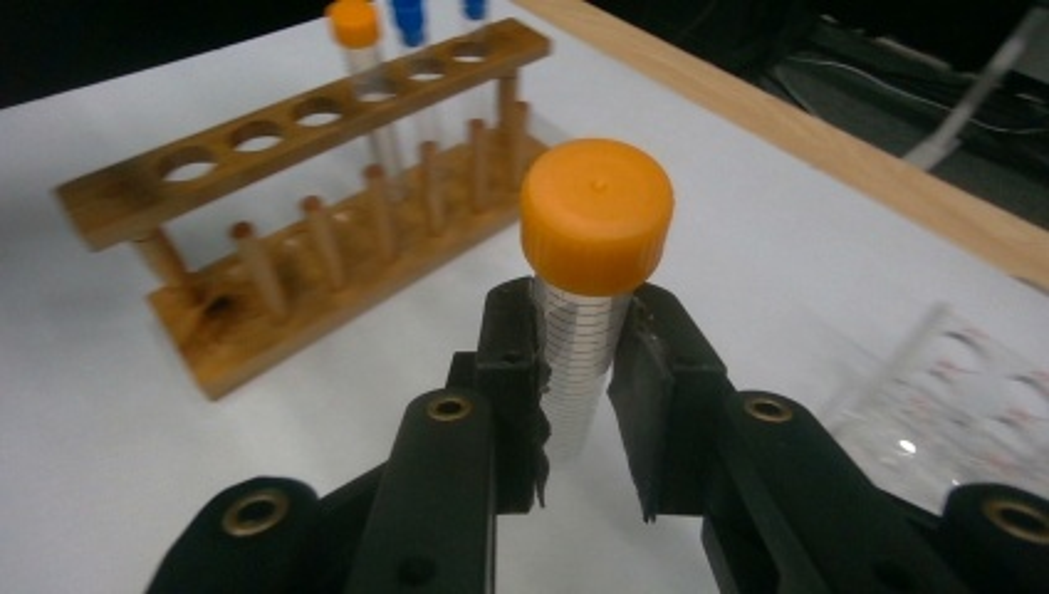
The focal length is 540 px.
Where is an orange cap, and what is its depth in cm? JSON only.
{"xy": [595, 191], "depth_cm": 5.7}
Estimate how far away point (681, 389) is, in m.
0.073
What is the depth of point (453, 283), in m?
0.296
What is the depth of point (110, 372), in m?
0.252
